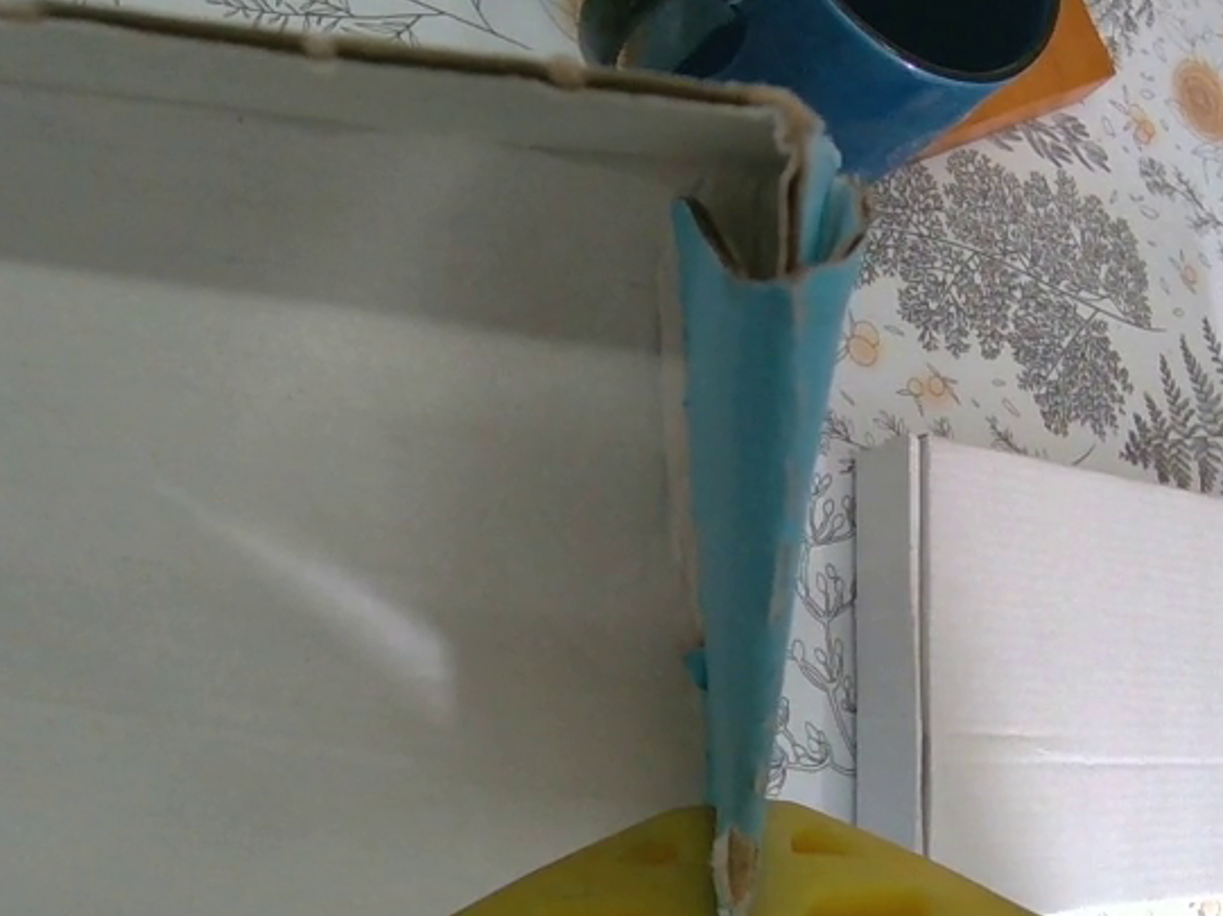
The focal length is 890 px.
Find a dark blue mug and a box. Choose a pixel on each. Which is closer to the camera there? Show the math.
Dark blue mug: at (894, 57), depth ≈ 18.7 cm
Box: at (1099, 657), depth ≈ 26.1 cm
Compare the depths: 18.7 < 26.1
Closer to the camera: dark blue mug
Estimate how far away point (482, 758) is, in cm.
16.7
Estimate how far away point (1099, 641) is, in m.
0.261
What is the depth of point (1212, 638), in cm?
28.5
